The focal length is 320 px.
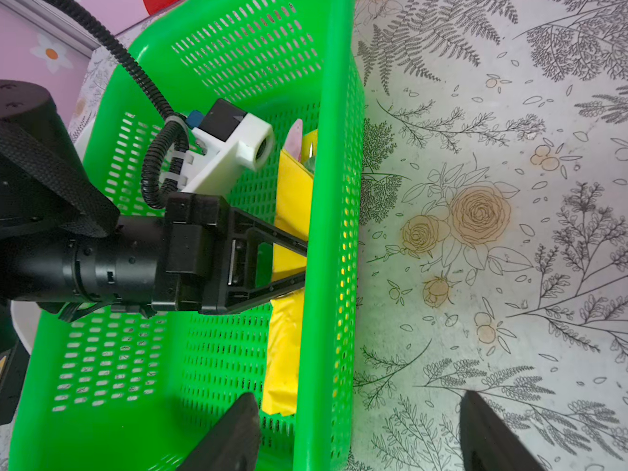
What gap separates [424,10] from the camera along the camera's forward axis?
260 mm

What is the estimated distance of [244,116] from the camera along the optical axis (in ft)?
0.805

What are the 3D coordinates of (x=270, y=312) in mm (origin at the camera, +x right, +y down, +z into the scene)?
(-35, 62, 280)

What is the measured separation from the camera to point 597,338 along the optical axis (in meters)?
0.148

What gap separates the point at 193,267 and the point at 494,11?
273 mm

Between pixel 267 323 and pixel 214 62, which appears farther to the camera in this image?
pixel 214 62

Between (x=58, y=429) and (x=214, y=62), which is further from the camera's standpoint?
(x=214, y=62)

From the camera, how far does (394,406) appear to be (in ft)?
0.667

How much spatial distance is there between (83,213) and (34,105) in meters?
0.053

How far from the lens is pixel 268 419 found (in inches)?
10.05

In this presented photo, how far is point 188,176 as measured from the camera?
0.773 feet

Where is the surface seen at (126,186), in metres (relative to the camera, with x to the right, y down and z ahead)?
(-0.173, -0.043, 0.325)

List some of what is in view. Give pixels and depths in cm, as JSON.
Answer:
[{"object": "utensils", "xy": [295, 137], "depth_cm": 25.7}, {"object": "napkin", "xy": [287, 347], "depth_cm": 22.8}]

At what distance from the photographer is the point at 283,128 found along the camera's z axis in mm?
324

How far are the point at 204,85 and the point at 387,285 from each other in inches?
10.51

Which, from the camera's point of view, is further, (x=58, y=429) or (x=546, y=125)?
(x=58, y=429)

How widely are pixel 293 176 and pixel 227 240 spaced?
0.227 ft

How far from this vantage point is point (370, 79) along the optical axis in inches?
10.91
